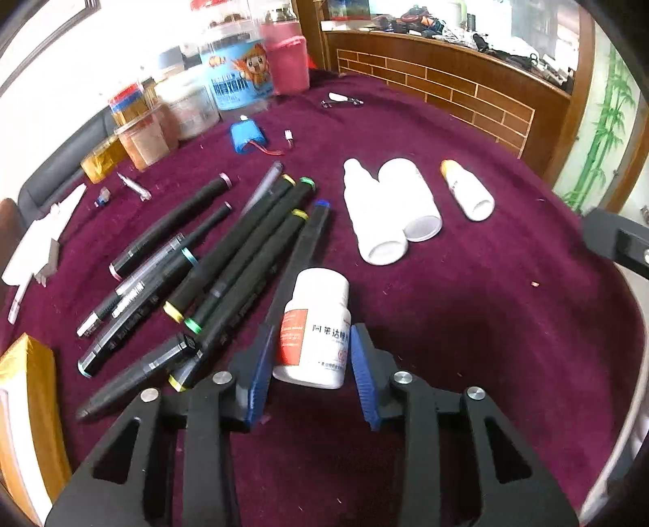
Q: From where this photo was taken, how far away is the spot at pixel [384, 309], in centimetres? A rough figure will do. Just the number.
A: 14
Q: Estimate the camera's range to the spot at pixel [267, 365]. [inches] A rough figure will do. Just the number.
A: 4
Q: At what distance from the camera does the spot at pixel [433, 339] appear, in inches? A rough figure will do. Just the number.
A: 5
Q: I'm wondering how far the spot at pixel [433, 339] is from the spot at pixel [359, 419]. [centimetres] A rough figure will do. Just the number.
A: 6
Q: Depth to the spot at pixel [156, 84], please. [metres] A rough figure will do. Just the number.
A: 0.29
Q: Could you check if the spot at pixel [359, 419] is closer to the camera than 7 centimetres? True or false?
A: false
